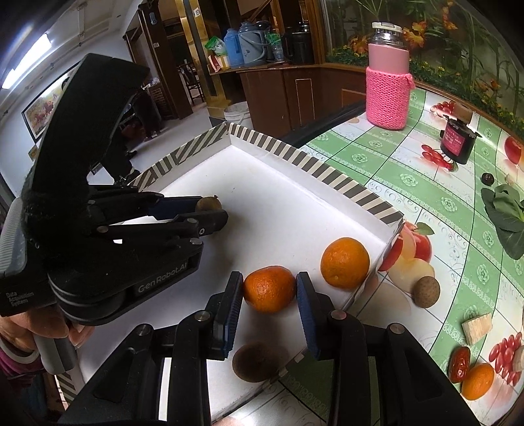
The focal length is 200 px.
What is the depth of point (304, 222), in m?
0.17
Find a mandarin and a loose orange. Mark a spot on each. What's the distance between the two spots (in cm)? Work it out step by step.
Mandarin: at (269, 289), depth ≈ 10.5 cm
Loose orange: at (345, 263), depth ≈ 11.4 cm
Difference in the image plane ≈ 4.7 cm
Depth difference = 11.4 − 10.5 = 0.9 cm
Distance = √(difference in the image plane² + depth difference²) = √(4.7² + 0.9²) = 4.8 cm
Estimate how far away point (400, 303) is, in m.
0.12
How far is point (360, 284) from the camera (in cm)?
11.5
